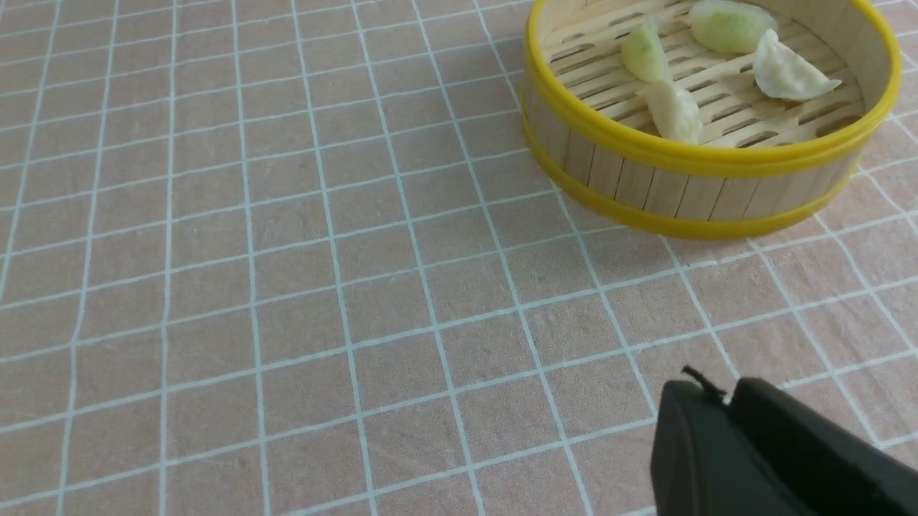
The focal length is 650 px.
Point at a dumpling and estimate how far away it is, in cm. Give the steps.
Location: (792, 79)
Opposite edges: (755, 52), (816, 97)
Span in pixels = √((816 - 755)² + (97 - 52)²) = 76 px
Actual span ≈ 4.6 cm
Distance from the camera = focal length × actual span / span in pixels = 650 × 4.6 / 76 = 39.3 cm
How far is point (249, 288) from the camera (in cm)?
37.5
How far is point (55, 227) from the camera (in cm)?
40.6
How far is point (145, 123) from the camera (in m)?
0.46
